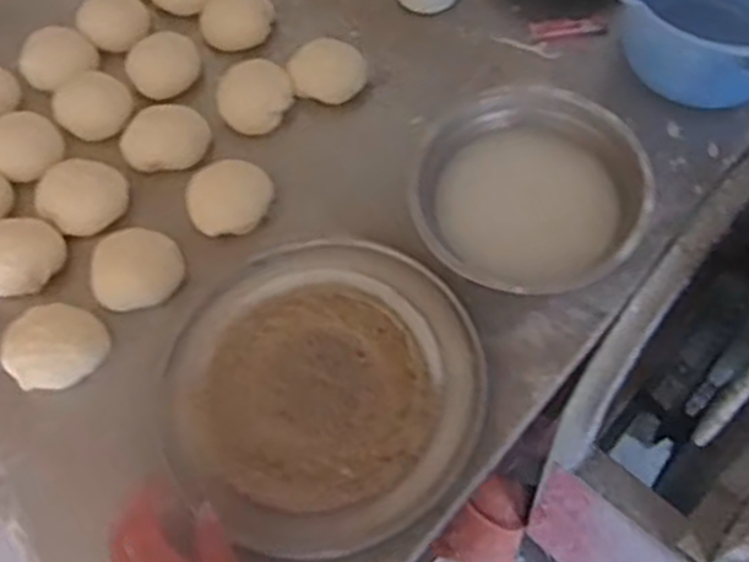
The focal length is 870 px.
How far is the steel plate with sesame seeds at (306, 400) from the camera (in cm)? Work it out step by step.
Edges: (165, 400), (487, 400)
Actual size ≈ 24.1 cm
Apparent size = 487 − 165 = 322 px
Depth = focal length × actual size ÷ apparent size = 870 × 24.1 ÷ 322 = 65.1 cm
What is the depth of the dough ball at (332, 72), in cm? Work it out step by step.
Edges: (286, 69), (368, 69)
Actual size ≈ 7.9 cm
Apparent size = 368 − 286 = 82 px
Depth = focal length × actual size ÷ apparent size = 870 × 7.9 ÷ 82 = 83.8 cm
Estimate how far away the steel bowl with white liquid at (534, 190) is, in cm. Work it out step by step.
Edges: (409, 190), (655, 190)
Actual size ≈ 20.8 cm
Apparent size = 655 − 409 = 246 px
Depth = focal length × actual size ÷ apparent size = 870 × 20.8 ÷ 246 = 73.6 cm
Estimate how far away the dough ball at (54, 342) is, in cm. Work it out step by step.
Edges: (0, 347), (111, 347)
Actual size ≈ 8.6 cm
Apparent size = 111 − 0 = 111 px
Depth = focal length × actual size ÷ apparent size = 870 × 8.6 ÷ 111 = 67.4 cm
